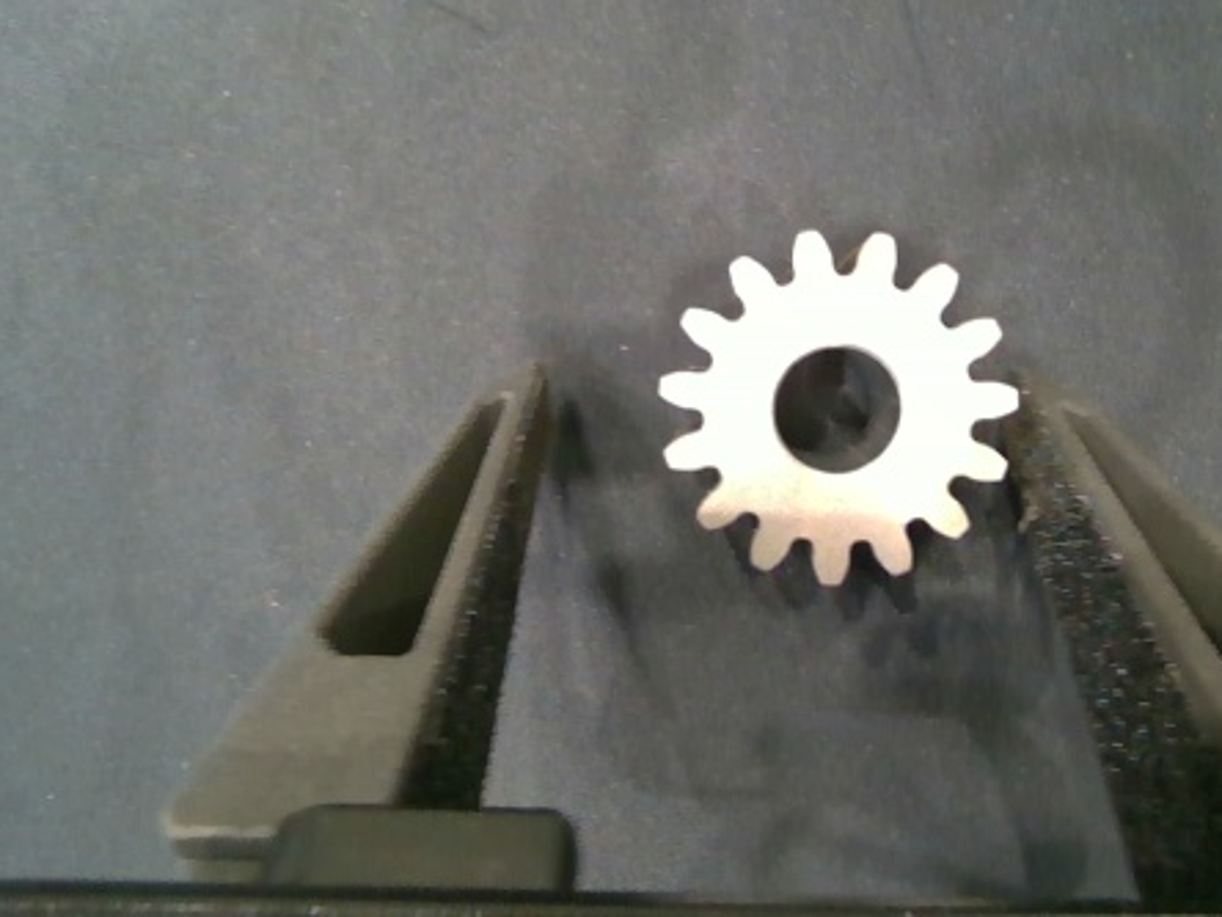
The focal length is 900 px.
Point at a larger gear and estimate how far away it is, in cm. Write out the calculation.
Location: (832, 309)
Edge pixels: (742, 317), (964, 526)
Span in the image = sqrt((964 - 742)^2 + (526 - 317)^2) = 305 px
Physical span: about 3.8 cm
Distance from the camera = focal length * physical span / span in the image = 900 * 3.8 / 305 = 11.2 cm
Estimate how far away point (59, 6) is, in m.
0.129
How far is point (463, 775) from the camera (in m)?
0.079
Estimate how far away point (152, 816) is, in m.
0.139
